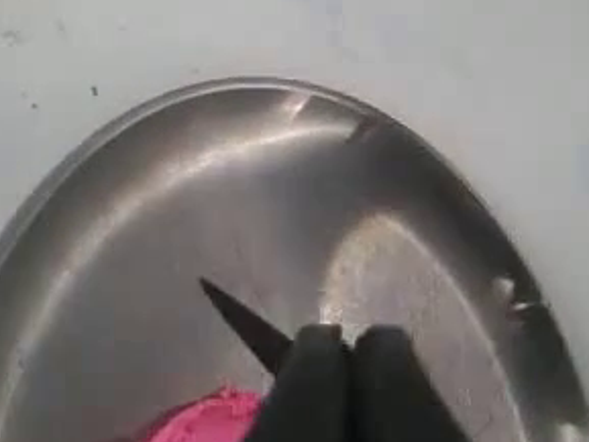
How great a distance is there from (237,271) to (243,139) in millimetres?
42

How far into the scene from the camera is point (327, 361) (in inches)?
4.16

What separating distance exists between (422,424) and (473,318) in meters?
0.285

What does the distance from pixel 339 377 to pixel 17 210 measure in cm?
16.3

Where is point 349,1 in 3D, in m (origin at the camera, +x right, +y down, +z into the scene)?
(0.022, -0.087, 0.388)

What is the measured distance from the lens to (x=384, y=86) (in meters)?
0.384

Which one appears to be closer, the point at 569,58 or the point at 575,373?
the point at 575,373

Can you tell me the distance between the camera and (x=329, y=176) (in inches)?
13.38

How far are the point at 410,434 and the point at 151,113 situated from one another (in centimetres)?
20.2

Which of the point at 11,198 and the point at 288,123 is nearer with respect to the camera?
the point at 11,198

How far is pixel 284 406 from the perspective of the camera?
97 millimetres

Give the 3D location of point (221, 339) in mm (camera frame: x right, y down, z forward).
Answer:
(-21, 33, 289)

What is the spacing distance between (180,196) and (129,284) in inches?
1.29

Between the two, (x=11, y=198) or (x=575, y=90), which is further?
(x=575, y=90)

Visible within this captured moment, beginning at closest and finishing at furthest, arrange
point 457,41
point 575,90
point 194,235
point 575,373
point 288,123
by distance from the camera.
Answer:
point 194,235 → point 288,123 → point 575,373 → point 457,41 → point 575,90

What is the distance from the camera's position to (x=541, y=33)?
491 millimetres

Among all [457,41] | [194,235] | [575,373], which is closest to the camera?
[194,235]

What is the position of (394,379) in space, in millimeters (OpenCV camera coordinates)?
(10, 16, 101)

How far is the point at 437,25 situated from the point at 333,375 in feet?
1.129

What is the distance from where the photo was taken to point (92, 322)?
263 mm

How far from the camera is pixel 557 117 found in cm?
47.4

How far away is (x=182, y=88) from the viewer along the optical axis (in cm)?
29.5

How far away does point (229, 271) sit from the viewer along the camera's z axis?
299 mm
